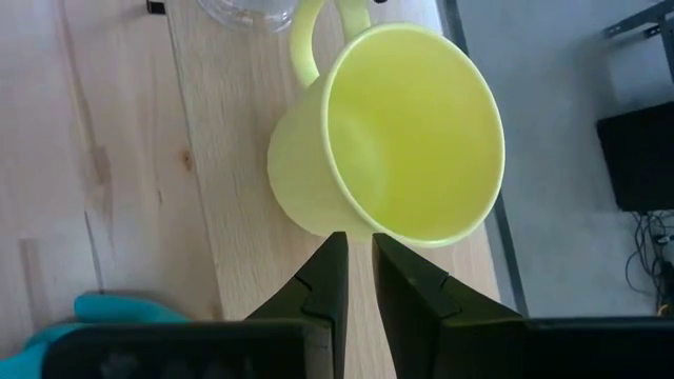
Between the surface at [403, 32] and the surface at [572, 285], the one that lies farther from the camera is the surface at [572, 285].
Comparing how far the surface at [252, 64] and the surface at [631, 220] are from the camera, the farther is the surface at [631, 220].
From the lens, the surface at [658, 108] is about 1.79 m away.
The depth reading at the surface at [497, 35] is 1.84 m.
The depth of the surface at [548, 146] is 1.88 m.
